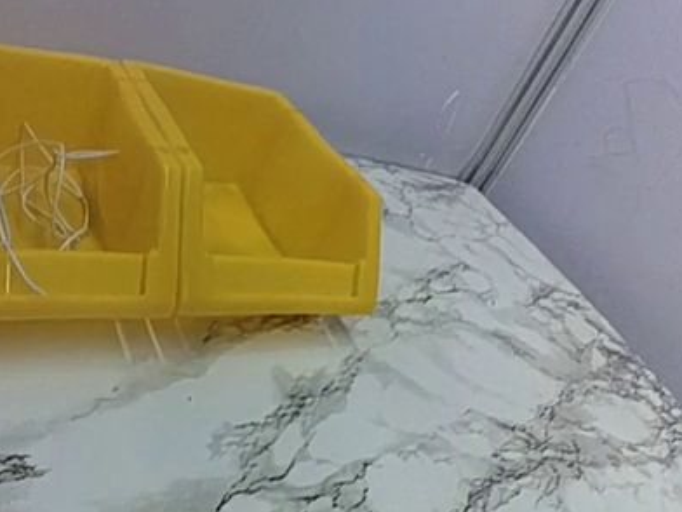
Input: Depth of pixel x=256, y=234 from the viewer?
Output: 39.1 centimeters
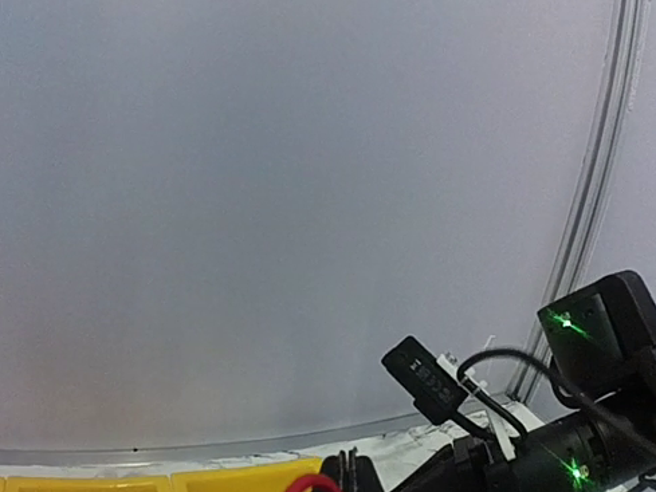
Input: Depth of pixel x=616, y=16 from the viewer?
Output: 47.1 centimeters
